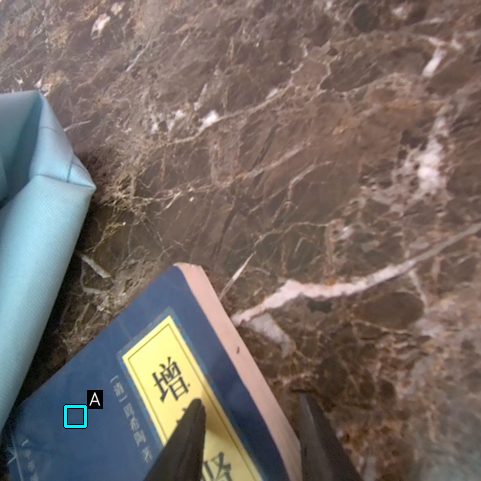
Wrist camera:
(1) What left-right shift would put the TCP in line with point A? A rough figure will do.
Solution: left 76 mm
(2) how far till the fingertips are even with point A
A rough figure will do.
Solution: 13 mm
